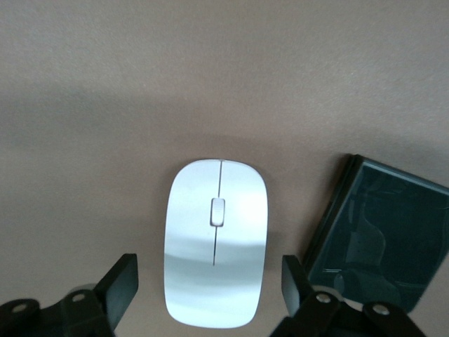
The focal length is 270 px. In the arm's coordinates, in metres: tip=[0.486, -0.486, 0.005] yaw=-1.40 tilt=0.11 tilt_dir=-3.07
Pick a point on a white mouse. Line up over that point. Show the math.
White mouse: at (215, 239)
Going straight down, the gripper lands at: (209, 274)
Gap right in the picture: about 0.005 m
Gap up in the picture: about 0.028 m
Picture right, in the arm's axes = (cos(yaw), sin(yaw)) = (cos(-1.40), sin(-1.40)) = (0.170, -0.985)
Picture up, in the arm's axes = (-sin(yaw), cos(yaw)) = (0.985, 0.170)
Move = gap right * picture right + gap up * picture up = 0.005 * (0.170, -0.985) + 0.028 * (0.985, 0.170) = (0.028, 0.000) m
Target = tip + move = (0.486, -0.486) + (0.028, 0.000) = (0.514, -0.486) m
Distance to move = sqrt(0.028^2 + 0.000^2) = 0.028 m
Lined up before the move (within 0.02 m)? 0.028 >= 0.02, so no
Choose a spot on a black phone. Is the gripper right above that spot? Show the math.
Black phone: at (382, 239)
Going straight down, the gripper lands at: (209, 274)
Gap right in the picture: about 0.100 m
Gap up in the picture: about 0.022 m
Picture right, in the arm's axes = (cos(yaw), sin(yaw)) = (cos(-1.40), sin(-1.40)) = (0.170, -0.985)
Picture up, in the arm's axes = (-sin(yaw), cos(yaw)) = (0.985, 0.170)
Move = gap right * picture right + gap up * picture up = 0.100 * (0.170, -0.985) + 0.022 * (0.985, 0.170) = (0.039, -0.095) m
Target = tip + move = (0.486, -0.486) + (0.039, -0.095) = (0.525, -0.581) m
Distance to move = sqrt(0.039^2 + (-0.095)^2) = 0.103 m
Lined up (within 0.02 m)? 0.103 >= 0.02, so no
